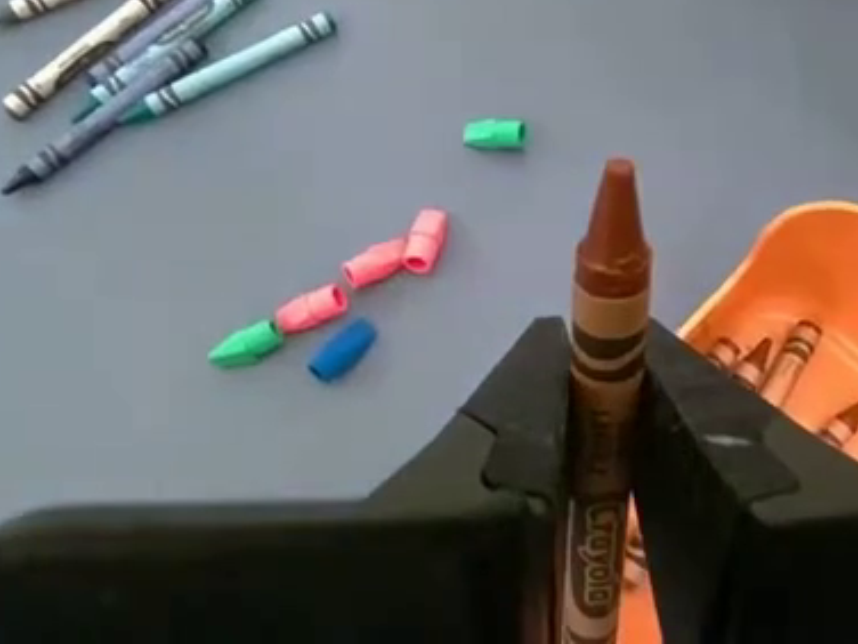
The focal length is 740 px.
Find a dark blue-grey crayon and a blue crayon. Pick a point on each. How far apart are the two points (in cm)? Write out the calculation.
Dark blue-grey crayon: pixel (85, 133), depth ≈ 28.3 cm
Blue crayon: pixel (302, 35), depth ≈ 29.7 cm
Difference across the image ≈ 8.9 cm
Depth difference = 29.7 - 28.3 = 1.4 cm
Straight-line distance = √(difference across the image² + depth difference²) = √(8.9² + 1.4²) = 9.0 cm
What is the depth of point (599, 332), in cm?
8.4
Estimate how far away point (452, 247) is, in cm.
26.7
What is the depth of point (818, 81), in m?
0.290
